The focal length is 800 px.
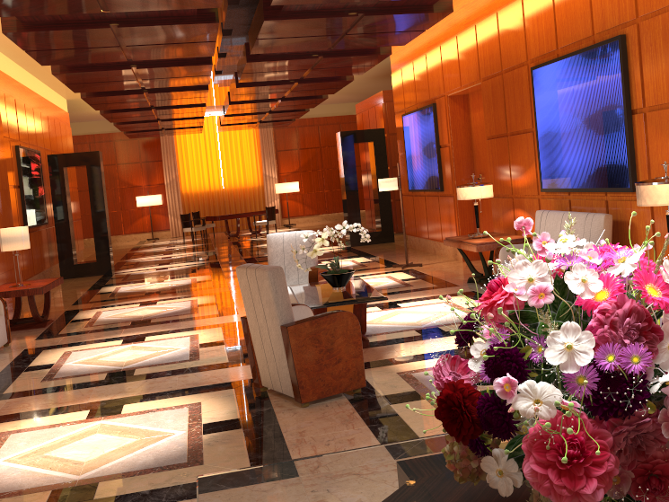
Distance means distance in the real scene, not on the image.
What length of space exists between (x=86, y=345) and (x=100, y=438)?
3.58 metres

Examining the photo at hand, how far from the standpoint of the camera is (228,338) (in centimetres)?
819

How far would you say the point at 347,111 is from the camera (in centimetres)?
2868

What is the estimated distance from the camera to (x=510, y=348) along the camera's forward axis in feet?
4.44

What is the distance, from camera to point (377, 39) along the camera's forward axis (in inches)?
406

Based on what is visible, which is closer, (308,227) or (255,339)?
(255,339)

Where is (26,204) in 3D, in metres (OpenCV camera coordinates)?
(-5.38, -0.83, 14.21)

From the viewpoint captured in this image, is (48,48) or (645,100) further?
(48,48)

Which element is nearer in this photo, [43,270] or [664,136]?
[664,136]

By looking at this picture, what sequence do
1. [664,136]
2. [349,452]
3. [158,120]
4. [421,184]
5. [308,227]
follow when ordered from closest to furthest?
[349,452]
[664,136]
[421,184]
[158,120]
[308,227]

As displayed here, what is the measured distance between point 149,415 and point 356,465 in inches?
149

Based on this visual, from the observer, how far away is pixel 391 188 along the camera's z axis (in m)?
12.3

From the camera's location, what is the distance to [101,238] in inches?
641

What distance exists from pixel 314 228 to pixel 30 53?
16.0 meters

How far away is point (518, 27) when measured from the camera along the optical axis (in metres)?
9.36

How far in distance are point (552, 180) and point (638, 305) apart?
781 cm

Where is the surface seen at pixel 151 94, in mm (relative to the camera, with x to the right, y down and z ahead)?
(-3236, -2769, 14146)

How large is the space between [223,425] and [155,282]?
9.15 m

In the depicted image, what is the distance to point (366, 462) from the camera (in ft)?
7.10

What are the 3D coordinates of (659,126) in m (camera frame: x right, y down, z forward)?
(2.83, -1.08, 6.75)

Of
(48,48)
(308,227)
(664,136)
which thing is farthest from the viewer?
(308,227)

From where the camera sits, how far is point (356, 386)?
556 centimetres

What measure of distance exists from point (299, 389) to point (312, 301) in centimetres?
154
